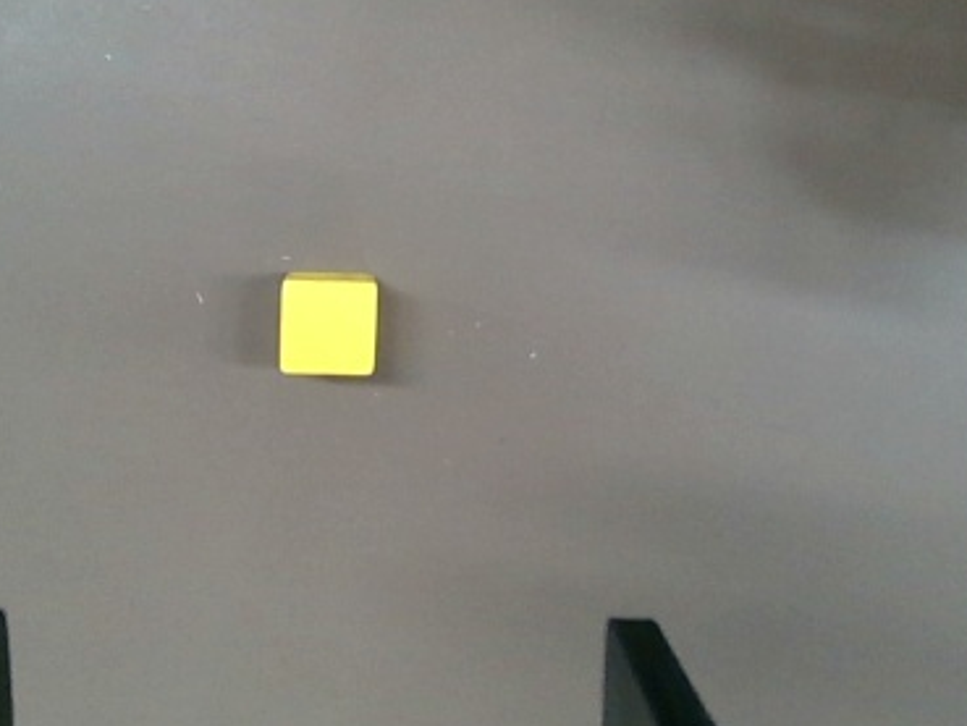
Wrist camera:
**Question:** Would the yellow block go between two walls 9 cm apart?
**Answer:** yep

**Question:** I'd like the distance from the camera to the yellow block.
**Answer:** about 52.7 cm

